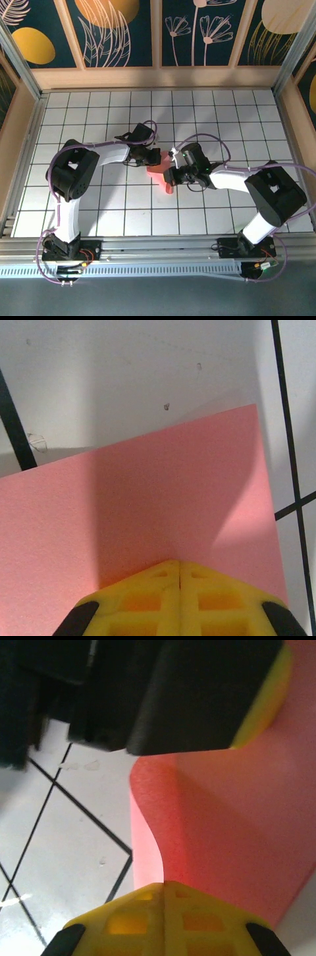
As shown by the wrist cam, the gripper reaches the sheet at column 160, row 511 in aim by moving up.
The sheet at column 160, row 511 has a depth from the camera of 0.09 meters.
